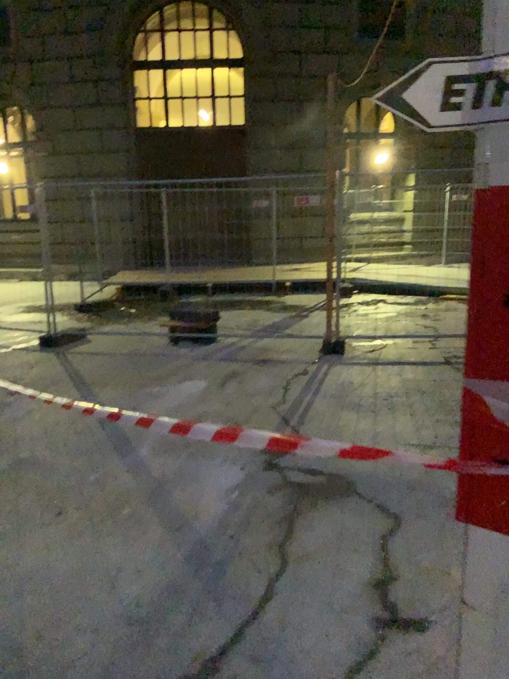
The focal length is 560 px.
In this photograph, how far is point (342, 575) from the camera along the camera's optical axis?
2396 millimetres

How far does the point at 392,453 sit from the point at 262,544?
1.30 m

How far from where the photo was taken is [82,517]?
2.92 m

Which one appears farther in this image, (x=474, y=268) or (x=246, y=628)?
(x=246, y=628)

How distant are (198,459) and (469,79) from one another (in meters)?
3.22

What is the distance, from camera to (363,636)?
6.70 feet

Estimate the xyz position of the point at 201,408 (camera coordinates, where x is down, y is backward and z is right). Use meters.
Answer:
(0.62, -4.58, -0.42)

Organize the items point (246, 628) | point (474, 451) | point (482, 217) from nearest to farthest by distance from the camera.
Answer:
1. point (482, 217)
2. point (474, 451)
3. point (246, 628)

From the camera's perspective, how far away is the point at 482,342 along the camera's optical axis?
2.60ft

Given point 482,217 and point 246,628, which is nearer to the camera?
point 482,217

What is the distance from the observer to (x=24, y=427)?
169 inches

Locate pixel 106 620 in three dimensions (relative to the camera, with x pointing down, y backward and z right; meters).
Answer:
(1.10, -2.14, -0.56)

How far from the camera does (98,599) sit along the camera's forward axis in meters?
2.26

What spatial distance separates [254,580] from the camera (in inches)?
93.4

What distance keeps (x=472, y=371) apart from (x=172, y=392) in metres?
4.24

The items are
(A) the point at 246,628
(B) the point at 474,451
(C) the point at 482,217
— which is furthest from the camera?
(A) the point at 246,628

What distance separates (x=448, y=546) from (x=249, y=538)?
902 mm

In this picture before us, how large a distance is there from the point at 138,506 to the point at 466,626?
237 centimetres

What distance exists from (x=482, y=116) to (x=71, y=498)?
298 cm

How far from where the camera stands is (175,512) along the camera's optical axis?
2.96 metres

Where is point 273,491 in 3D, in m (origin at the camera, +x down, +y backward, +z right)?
(0.89, -3.18, 0.11)

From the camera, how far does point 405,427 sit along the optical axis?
4.14 metres
